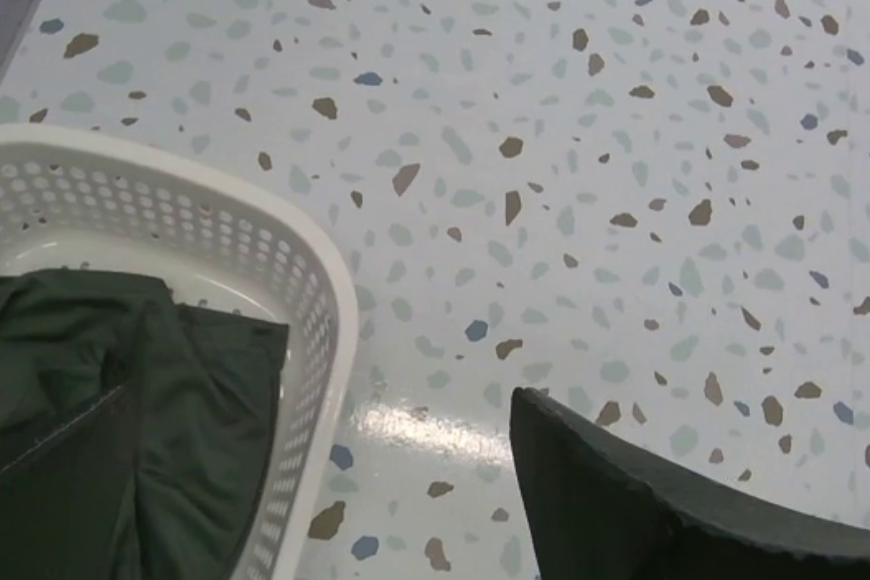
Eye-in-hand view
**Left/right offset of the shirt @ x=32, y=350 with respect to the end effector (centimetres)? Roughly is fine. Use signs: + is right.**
-17

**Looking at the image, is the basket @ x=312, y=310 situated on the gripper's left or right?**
left

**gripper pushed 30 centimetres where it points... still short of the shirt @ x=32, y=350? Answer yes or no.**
No

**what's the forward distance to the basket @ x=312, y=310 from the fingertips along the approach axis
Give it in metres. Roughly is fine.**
0.15

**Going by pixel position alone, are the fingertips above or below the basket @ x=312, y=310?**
Below

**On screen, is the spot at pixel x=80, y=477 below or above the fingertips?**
Below

